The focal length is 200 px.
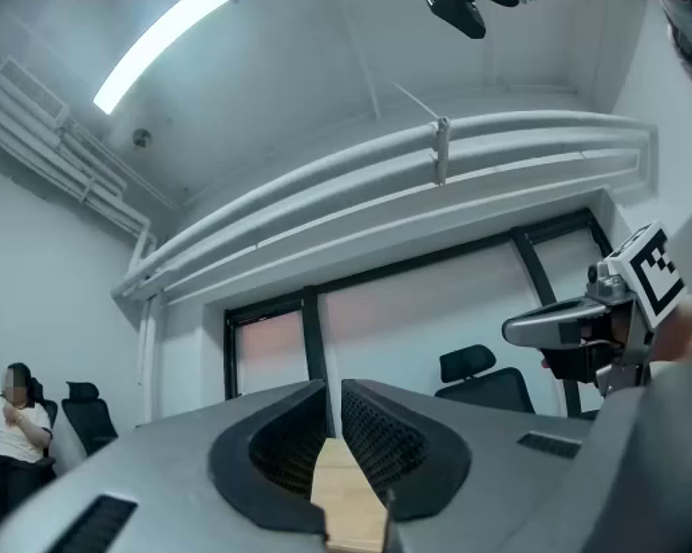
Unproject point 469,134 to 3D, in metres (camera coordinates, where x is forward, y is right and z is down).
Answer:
(0.821, 0.624, -0.704)

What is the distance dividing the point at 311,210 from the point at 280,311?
87.5 centimetres

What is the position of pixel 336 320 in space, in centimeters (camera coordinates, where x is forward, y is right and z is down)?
(149.2, -6.8, 33.2)

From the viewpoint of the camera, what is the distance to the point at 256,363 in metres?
1.534

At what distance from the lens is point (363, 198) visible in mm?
1101

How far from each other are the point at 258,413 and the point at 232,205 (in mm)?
1180

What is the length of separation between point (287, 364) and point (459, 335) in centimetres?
127.5

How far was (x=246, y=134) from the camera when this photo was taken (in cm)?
158.4

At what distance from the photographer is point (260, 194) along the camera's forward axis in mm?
948

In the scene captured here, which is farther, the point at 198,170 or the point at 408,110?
the point at 198,170

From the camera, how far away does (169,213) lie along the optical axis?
74.26 inches

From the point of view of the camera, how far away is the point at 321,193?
1.068 meters

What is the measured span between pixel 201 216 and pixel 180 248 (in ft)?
3.340

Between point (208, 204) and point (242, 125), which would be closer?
point (242, 125)

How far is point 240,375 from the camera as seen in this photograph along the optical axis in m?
1.532

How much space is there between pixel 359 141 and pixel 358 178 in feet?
2.703

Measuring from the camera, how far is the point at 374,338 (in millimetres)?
1380

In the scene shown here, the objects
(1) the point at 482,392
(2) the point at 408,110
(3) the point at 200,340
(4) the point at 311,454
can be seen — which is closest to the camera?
(4) the point at 311,454

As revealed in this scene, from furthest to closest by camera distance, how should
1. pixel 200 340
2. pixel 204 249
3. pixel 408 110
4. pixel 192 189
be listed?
pixel 192 189
pixel 408 110
pixel 200 340
pixel 204 249

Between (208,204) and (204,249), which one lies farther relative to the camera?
(208,204)

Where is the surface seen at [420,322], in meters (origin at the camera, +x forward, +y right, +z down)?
(1.334, 0.514, 0.308)

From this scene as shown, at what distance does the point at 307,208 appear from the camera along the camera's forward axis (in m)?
1.094

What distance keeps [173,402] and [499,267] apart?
289.2 cm
